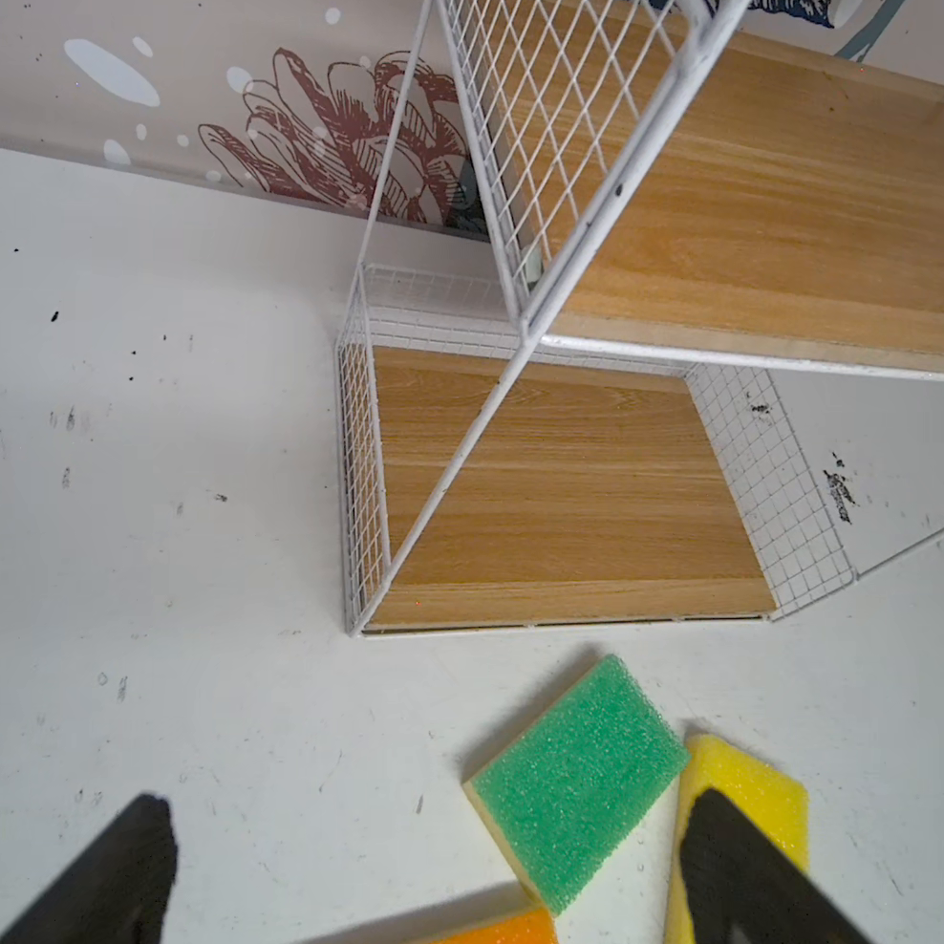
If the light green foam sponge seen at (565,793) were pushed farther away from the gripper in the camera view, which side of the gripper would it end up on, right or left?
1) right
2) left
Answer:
1
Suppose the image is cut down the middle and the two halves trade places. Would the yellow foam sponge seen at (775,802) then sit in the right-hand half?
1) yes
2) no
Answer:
2
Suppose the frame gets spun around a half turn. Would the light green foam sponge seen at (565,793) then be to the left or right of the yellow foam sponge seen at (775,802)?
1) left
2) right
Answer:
2
